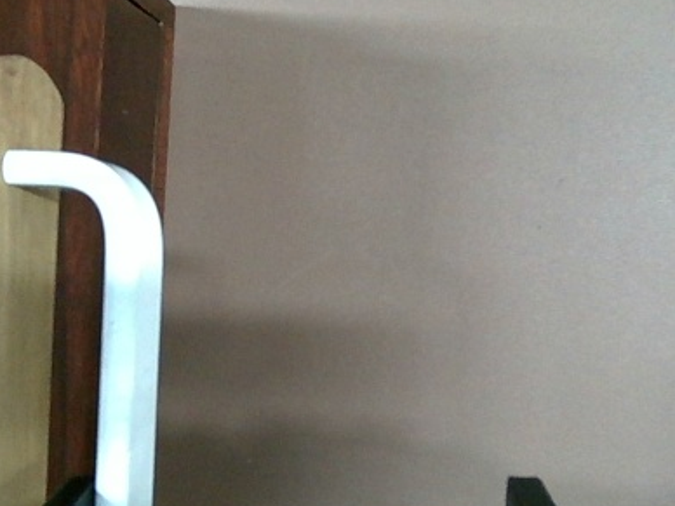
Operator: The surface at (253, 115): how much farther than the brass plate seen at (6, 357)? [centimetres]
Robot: 15.0 cm.
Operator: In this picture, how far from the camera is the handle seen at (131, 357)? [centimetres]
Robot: 13.6 cm.
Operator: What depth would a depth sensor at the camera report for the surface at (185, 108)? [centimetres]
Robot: 30.3 cm.
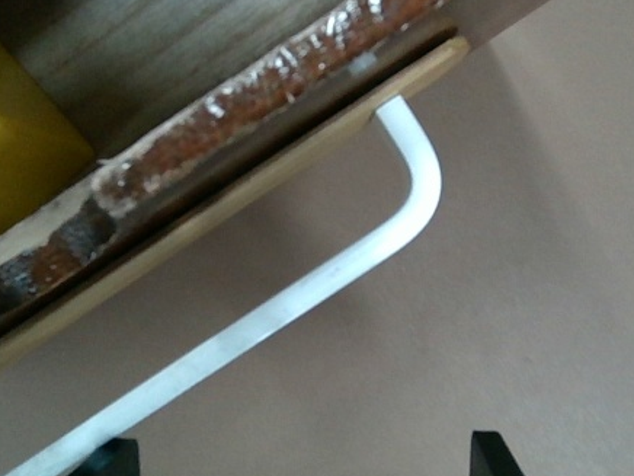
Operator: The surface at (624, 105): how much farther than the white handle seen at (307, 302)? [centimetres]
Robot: 14.6 cm.
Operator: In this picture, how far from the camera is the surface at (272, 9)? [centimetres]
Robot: 19.6 cm.
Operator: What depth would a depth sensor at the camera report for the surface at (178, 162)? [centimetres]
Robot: 10.2 cm.
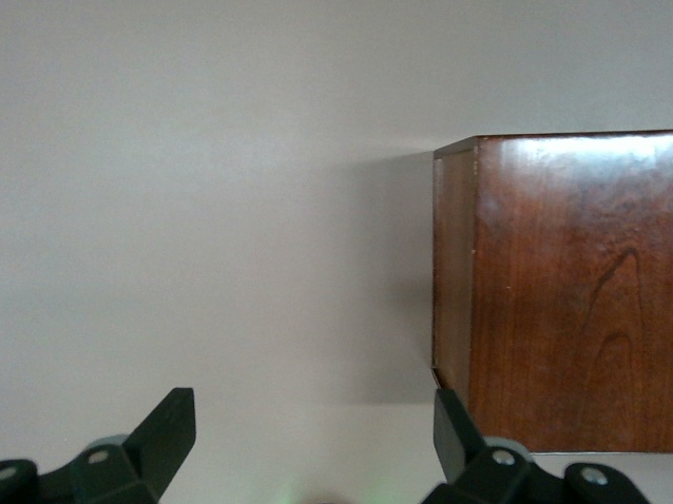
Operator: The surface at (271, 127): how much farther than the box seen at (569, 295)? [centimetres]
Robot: 19.1 cm.
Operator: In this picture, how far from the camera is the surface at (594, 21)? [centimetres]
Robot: 56.2 cm.
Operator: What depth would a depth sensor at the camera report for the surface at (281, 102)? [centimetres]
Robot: 59.8 cm.
